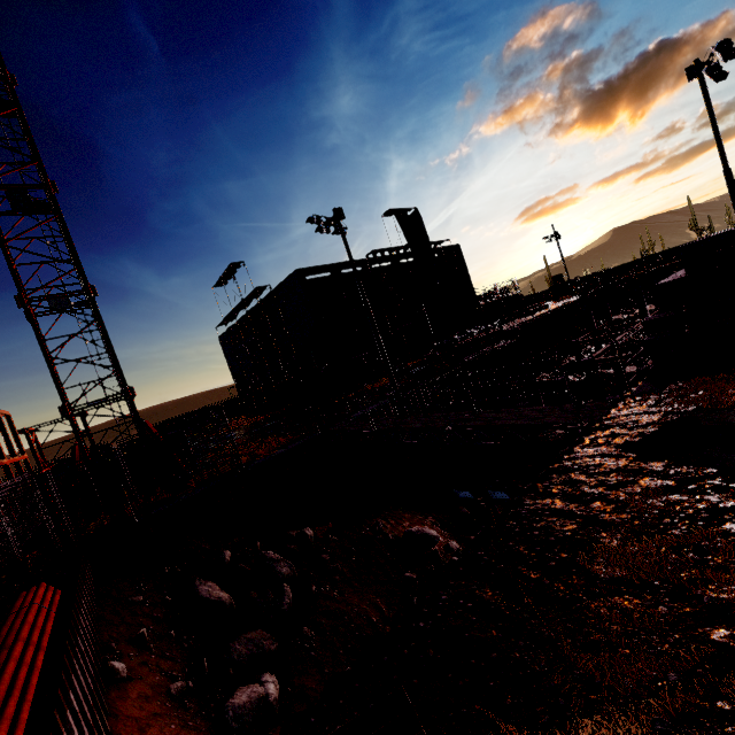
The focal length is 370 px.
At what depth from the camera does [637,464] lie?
19.6ft

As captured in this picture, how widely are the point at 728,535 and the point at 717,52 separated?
2441cm

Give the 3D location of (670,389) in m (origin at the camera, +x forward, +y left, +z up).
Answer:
(8.44, -6.95, -0.51)

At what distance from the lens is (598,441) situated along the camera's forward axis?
23.9 ft

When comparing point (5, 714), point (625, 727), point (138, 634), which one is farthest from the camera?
point (138, 634)

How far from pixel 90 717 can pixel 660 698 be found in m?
8.39

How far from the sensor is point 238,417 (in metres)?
43.8

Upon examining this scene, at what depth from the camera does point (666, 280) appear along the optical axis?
9.86 meters

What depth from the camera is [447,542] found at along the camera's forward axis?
17.0 meters

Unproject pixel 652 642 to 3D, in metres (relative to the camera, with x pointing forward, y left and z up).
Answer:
(3.18, -2.47, -2.38)

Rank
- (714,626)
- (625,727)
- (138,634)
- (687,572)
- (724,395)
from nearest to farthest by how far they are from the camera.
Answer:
(625,727) → (714,626) → (687,572) → (724,395) → (138,634)

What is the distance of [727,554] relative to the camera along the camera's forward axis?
12.3 ft

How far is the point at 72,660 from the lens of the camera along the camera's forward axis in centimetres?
646

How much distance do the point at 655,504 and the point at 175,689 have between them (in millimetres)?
10703

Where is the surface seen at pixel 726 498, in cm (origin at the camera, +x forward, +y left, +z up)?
(453, -442, -162)

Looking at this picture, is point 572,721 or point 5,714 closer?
point 572,721

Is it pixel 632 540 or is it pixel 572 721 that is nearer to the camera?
pixel 572 721

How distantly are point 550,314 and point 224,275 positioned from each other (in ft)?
126

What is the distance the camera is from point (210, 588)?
36.5 ft

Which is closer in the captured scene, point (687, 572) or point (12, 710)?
point (687, 572)

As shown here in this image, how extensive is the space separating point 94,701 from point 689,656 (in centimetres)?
951

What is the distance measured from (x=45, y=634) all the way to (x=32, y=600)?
130 centimetres

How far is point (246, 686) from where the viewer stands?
8.50m
